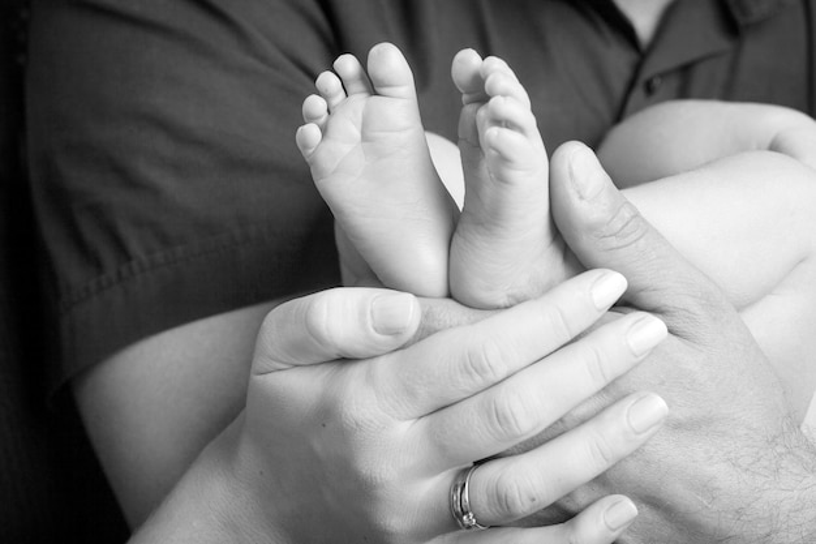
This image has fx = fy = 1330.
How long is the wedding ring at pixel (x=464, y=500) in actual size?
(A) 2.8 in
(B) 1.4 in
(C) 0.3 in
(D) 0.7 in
D
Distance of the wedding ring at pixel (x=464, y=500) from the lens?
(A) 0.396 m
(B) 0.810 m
A
